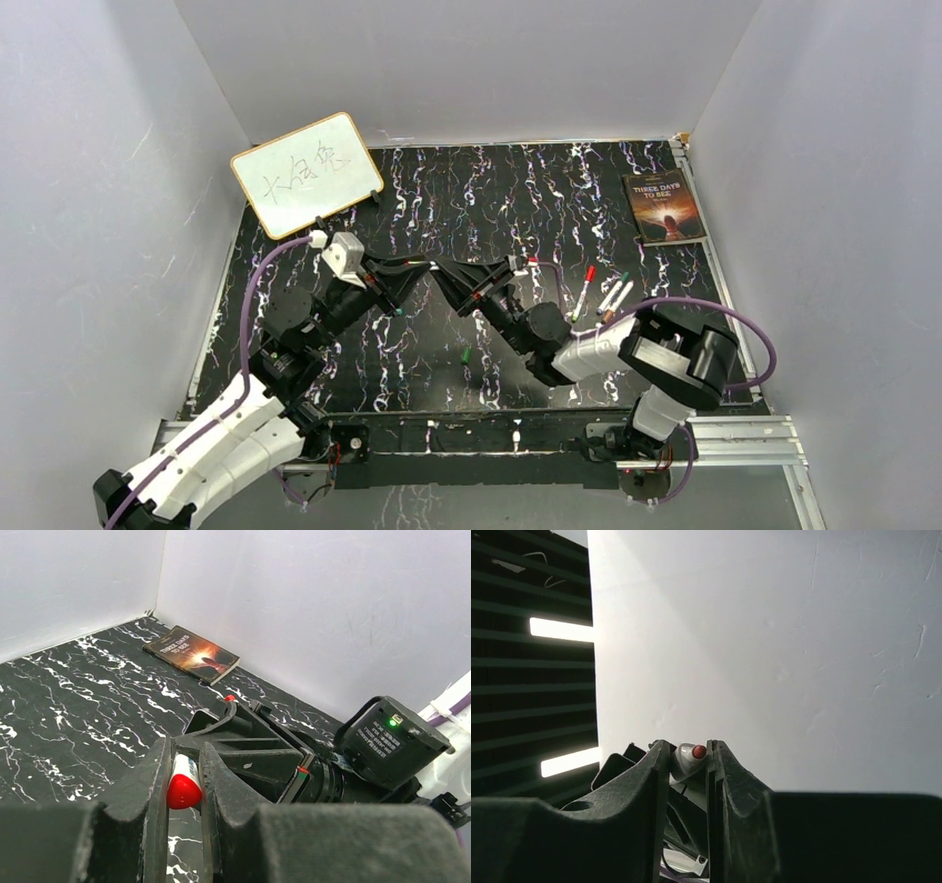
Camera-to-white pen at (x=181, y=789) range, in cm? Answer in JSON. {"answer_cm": 11.1}
